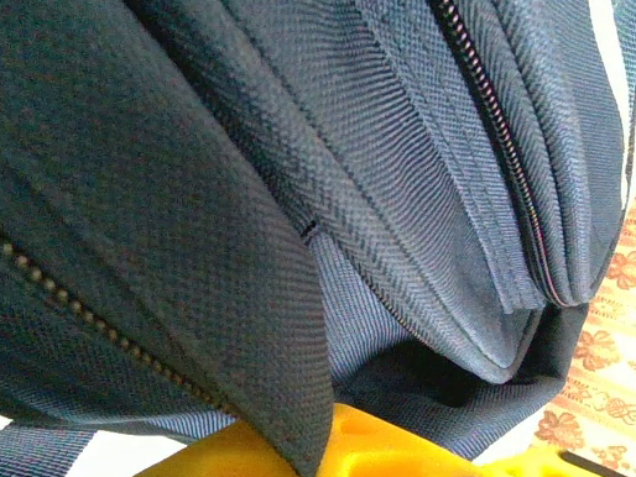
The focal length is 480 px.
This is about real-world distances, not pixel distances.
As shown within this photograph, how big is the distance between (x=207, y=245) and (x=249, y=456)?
0.034 meters

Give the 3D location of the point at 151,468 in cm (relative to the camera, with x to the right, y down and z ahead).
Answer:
(-2.4, 3.3, 6.7)

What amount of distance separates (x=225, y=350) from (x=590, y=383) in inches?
33.02

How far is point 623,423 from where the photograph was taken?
70.7 centimetres

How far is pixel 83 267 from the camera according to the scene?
58mm

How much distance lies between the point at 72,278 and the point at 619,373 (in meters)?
0.857

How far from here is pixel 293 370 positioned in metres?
0.069

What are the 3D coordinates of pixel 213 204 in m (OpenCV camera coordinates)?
(-0.013, -0.004, 0.060)

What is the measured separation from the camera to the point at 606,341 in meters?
0.760

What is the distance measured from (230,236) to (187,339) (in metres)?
0.014

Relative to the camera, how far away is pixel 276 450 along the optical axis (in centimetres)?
7.1

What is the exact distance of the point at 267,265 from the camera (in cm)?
6.6

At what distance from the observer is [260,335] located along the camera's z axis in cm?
6.6

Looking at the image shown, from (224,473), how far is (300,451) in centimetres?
1.1

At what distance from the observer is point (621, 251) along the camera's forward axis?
2.619 ft

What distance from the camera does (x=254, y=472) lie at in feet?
0.221

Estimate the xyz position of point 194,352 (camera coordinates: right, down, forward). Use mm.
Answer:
(-16, 15, 62)
